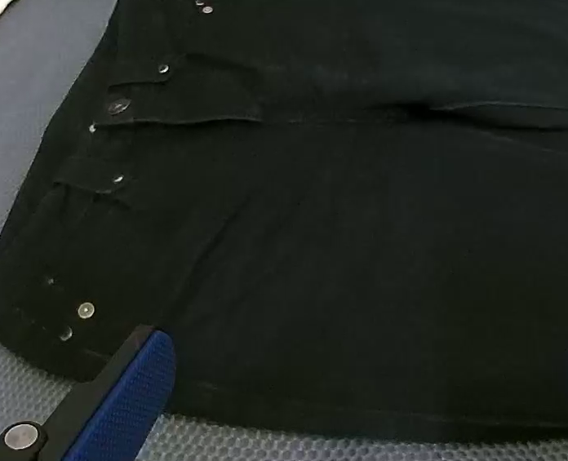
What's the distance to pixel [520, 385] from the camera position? About 0.214 m
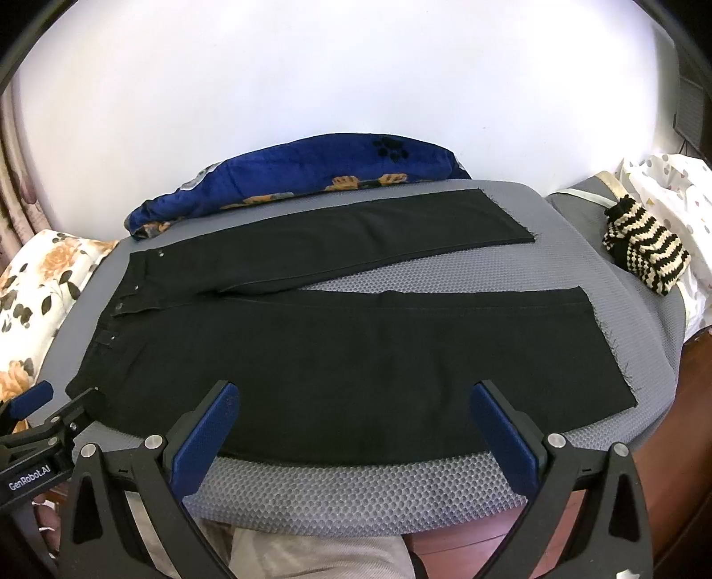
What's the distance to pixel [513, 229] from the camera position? About 0.398 m
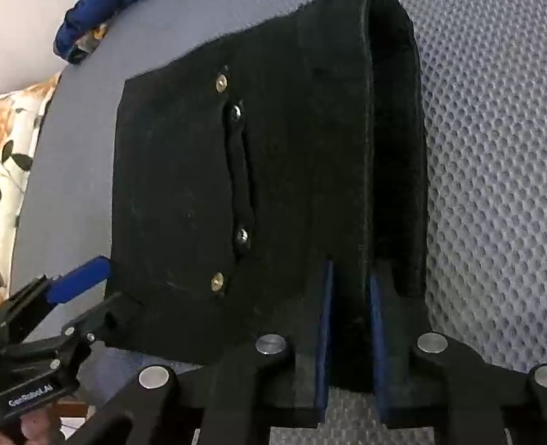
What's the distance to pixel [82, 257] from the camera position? About 0.392 m
